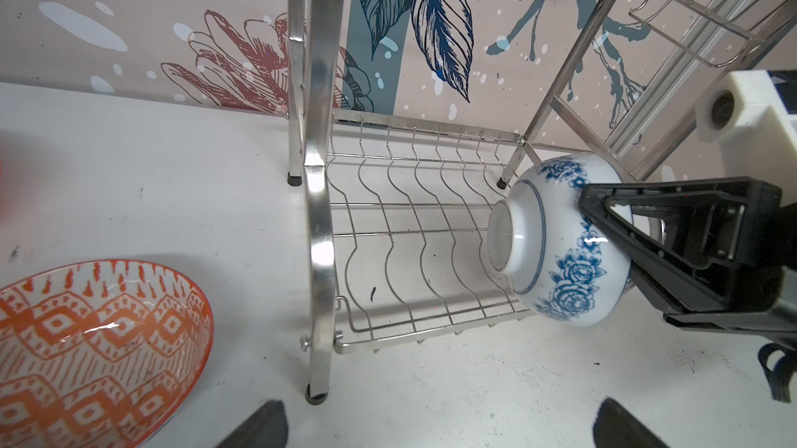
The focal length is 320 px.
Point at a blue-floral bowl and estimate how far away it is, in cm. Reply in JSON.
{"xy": [559, 250], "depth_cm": 18.4}
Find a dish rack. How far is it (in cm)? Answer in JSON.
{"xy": [317, 192], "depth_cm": 16.6}
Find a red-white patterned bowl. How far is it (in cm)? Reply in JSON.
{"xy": [88, 343], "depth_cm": 20.3}
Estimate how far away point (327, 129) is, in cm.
16.2
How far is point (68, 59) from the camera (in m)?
0.360
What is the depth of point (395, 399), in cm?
25.9
